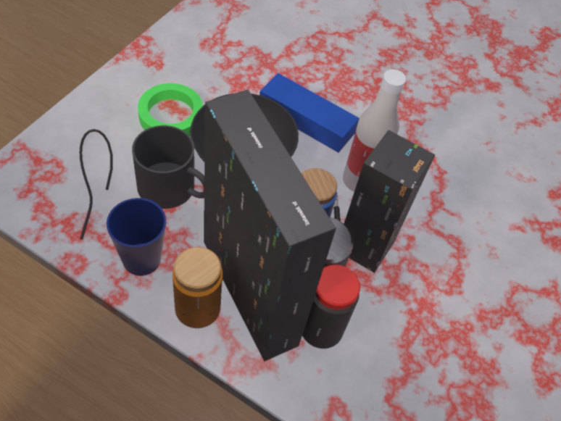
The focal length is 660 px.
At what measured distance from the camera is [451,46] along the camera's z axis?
1296 millimetres

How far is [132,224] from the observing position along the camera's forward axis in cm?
93.8

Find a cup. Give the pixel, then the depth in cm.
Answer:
(138,230), 95.0 cm

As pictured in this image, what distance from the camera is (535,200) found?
1.101 meters

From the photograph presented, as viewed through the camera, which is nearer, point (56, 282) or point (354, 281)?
point (354, 281)

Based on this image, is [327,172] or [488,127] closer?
[327,172]

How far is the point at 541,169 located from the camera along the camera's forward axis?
1.141 metres

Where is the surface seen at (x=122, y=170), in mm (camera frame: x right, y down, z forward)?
(-250, -63, 1049)

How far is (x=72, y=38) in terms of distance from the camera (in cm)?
232.4

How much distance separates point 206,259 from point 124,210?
0.153 meters

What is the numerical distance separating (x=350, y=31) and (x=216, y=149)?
631mm

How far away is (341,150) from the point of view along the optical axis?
1118mm

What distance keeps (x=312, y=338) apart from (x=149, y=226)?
278 millimetres

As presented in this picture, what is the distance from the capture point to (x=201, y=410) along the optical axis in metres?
1.647

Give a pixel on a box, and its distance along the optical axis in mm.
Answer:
[262, 223], 700 mm

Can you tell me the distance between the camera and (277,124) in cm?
109.8

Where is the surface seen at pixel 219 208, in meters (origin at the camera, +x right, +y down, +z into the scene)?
(-0.078, -0.003, 0.840)

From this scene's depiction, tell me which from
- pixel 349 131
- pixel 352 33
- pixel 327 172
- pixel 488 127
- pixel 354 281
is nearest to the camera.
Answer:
pixel 354 281

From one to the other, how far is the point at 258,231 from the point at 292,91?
466mm
